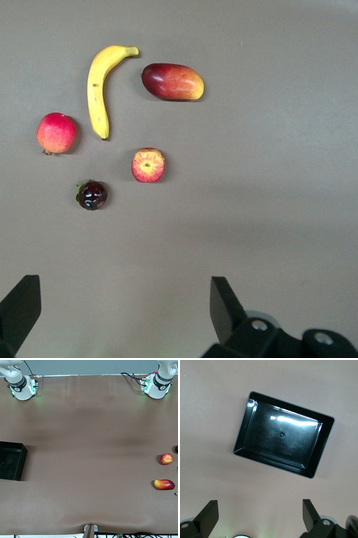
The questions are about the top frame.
(1) How far does the small dark fruit at (92, 194) sit from the gripper fingertips?
Solution: 16.9 inches
(2) how far to the plain pinkish-red round fruit at (57, 134) from the fingertips
Solution: 17.5 inches
